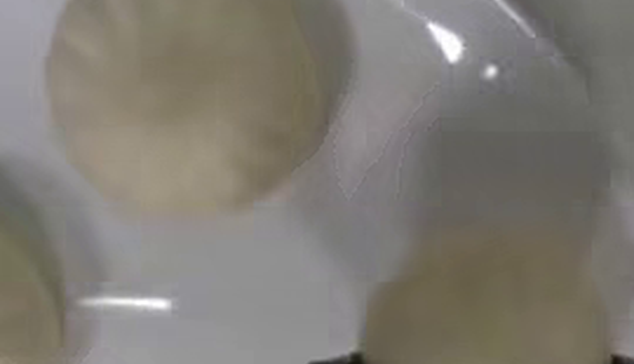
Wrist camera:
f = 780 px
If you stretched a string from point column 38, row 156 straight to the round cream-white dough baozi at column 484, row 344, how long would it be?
Around 153 millimeters.
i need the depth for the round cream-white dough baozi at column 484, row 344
221 millimeters from the camera.
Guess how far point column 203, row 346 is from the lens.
269 millimeters.
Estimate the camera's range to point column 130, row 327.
Estimated at 269 millimeters.
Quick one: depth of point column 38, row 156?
Approximately 266 millimeters.
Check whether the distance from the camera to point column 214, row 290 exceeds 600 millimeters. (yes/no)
no
